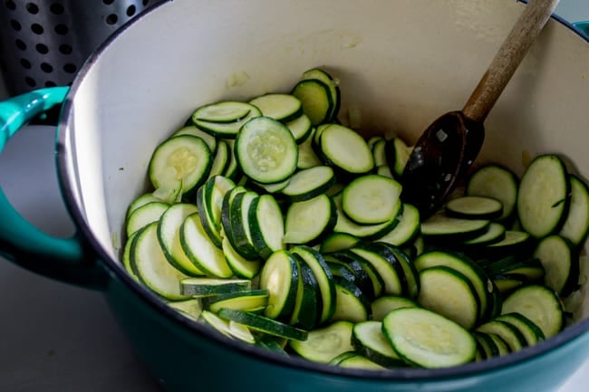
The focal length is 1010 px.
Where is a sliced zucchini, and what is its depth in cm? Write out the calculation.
Location: (428, 339)
Opposite edges: (382, 322), (474, 354)
Span in pixels = sqrt((474 - 382)^2 + (354 - 322)^2) = 97 px
True span ≈ 5.0 cm
Distance from the camera = focal length * true span / span in pixels = 1010 * 5.0 / 97 = 52.1 cm
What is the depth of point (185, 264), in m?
0.571
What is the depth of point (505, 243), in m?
0.624
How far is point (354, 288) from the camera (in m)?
0.561
